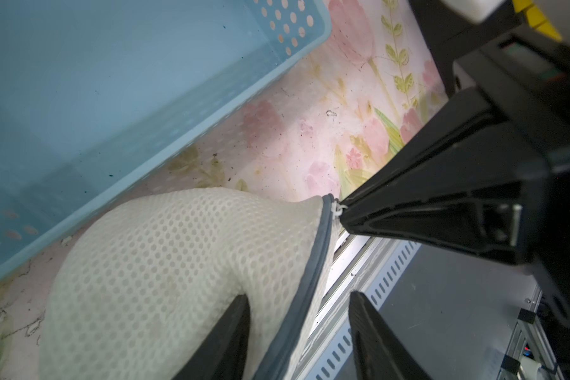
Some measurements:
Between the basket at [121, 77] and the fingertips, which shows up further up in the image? The basket at [121, 77].
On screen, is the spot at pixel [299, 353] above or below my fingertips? Below.
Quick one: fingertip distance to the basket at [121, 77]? 24.0 cm.
